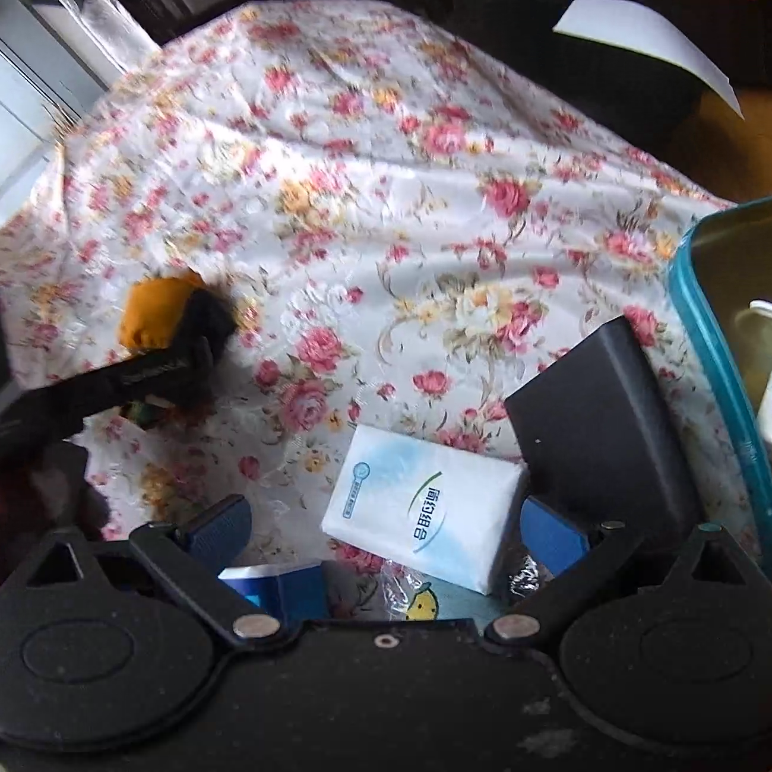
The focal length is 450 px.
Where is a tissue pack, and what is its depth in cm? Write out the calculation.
Position in the image: (425, 513)
Edge pixels: (403, 565), (446, 447)
Apparent size = √((446 - 403)² + (565 - 447)²) = 126 px
Actual size ≈ 4.6 cm
Depth = focal length × actual size / apparent size = 450 × 4.6 / 126 = 16.4 cm
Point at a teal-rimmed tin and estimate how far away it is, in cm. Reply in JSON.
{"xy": [733, 417], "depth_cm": 15.5}
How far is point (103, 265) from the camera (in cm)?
30.1
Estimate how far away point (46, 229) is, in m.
0.334
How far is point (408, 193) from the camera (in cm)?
22.2
